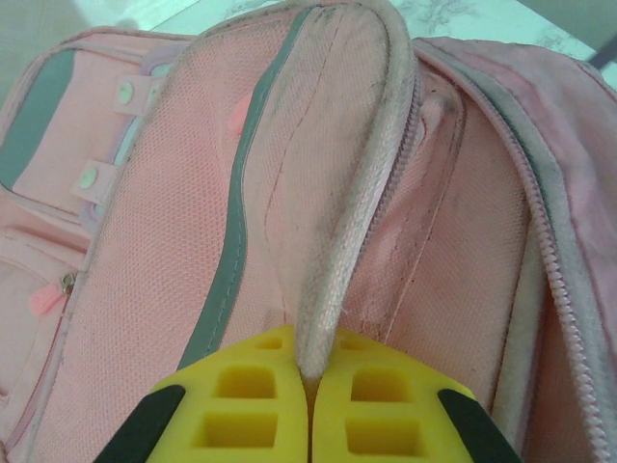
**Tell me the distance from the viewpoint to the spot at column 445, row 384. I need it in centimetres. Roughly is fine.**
6 centimetres or so.

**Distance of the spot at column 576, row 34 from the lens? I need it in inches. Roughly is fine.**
It's 19 inches away.

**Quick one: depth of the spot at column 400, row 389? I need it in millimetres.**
It's 66 millimetres away.

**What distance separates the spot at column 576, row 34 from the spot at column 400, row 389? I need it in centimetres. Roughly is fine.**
Best guess: 60 centimetres.

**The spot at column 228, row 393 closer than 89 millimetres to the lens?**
Yes.

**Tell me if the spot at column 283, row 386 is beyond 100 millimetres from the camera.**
No.

